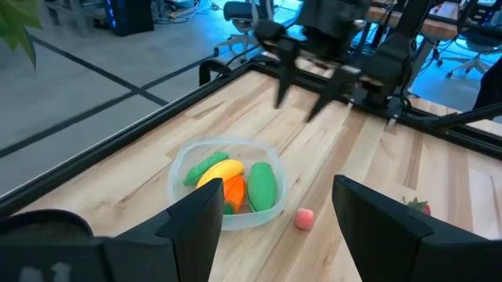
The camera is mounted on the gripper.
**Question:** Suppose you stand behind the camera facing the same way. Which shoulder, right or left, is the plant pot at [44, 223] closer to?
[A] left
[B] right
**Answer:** A

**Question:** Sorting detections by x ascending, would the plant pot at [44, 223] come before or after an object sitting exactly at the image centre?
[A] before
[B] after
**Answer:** A

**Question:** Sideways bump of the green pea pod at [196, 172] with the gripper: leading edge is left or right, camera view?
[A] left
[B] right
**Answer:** A

